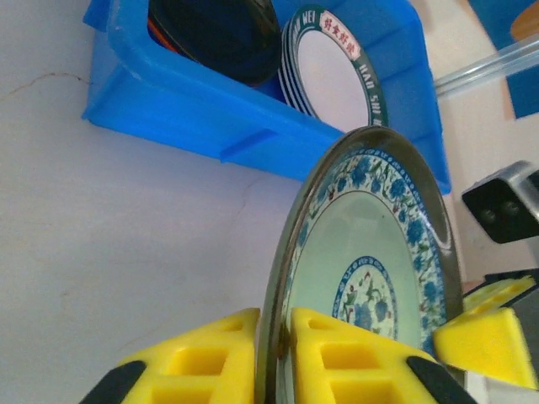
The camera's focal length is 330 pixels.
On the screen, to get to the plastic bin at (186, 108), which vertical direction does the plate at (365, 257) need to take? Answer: up
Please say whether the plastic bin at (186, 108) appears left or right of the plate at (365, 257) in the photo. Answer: left
